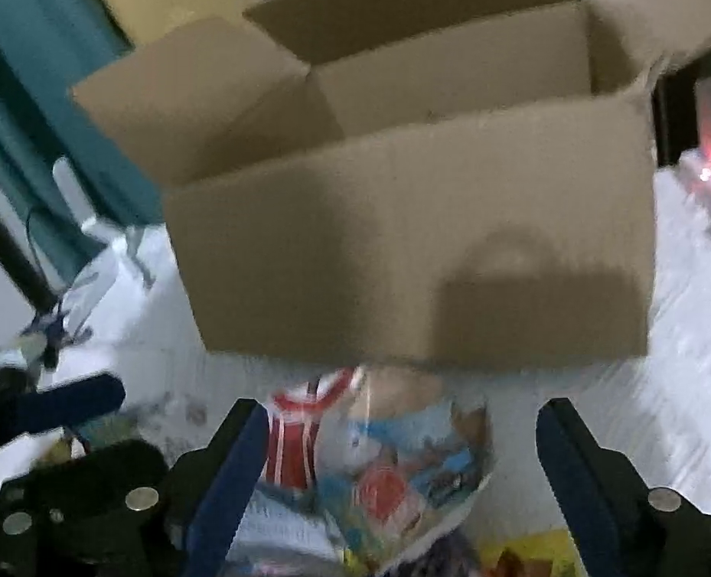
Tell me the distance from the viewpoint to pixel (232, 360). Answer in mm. Roughly 334 millimeters.
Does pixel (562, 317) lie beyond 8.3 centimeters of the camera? yes
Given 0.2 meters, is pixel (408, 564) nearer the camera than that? yes
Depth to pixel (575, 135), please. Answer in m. Close to 0.162 meters.
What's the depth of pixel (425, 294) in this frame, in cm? Its depth is about 21.5 centimeters.
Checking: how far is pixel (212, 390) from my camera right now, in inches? Depth: 12.6 inches.
